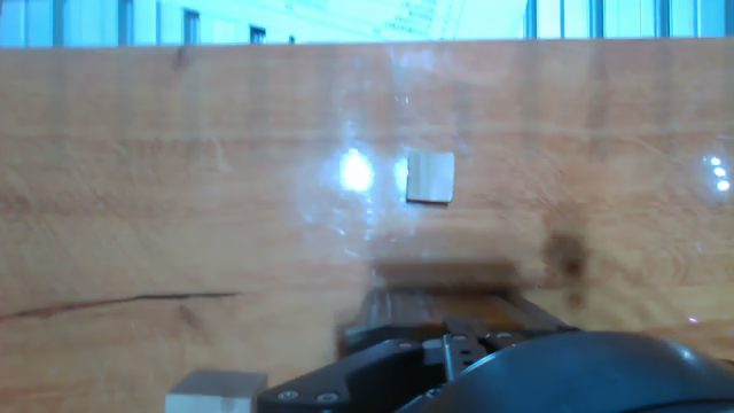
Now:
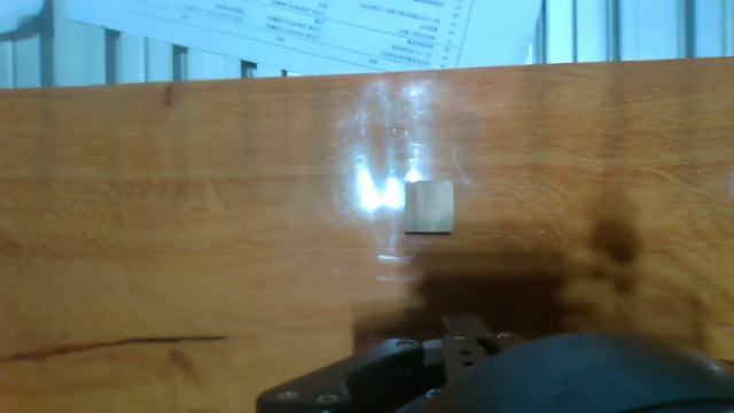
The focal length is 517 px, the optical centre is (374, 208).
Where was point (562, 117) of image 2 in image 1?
[552, 89]
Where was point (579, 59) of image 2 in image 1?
[566, 32]
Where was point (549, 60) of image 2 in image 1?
[541, 35]
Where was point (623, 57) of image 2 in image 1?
[605, 32]
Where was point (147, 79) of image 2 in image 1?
[159, 42]
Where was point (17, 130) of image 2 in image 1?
[28, 89]
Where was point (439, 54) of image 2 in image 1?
[438, 26]
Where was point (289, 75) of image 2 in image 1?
[296, 42]
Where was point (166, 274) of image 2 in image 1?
[175, 232]
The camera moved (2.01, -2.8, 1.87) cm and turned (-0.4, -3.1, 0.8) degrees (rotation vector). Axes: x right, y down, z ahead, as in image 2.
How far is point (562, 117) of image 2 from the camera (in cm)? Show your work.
Same point in image 1: (552, 89)
Lens distortion: small
Without the rotation = (552, 89) rotated by (0.4, 3.1, -0.8) degrees = (582, 80)
Shift in y = 80 - 117 = -37 px
Pixels from centre = 80 - 208 = -128 px
Depth = (focal length · move down - pixels from centre · move ahead) / shift = (517 · (-2.8) - (-128) · 1.87) / (-37) = (-1447.6 - (-239.36)) / (-37) = -1208.24 / (-37) = 32.7 cm
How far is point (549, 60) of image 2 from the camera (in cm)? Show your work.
Same point in image 1: (541, 35)
Lens distortion: small
Without the rotation = (541, 35) rotated by (0.4, 3.1, -0.8) degrees = (570, 25)
Shift in y = 25 - 60 = -35 px
Pixels from centre = 25 - 208 = -183 px
Depth = (focal length · move down - pixels from centre · move ahead) / shift = (517 · (-2.8) - (-183) · 1.87) / (-35) = (-1447.6 - (-342.21)) / (-35) = -1105.39 / (-35) = 31.6 cm
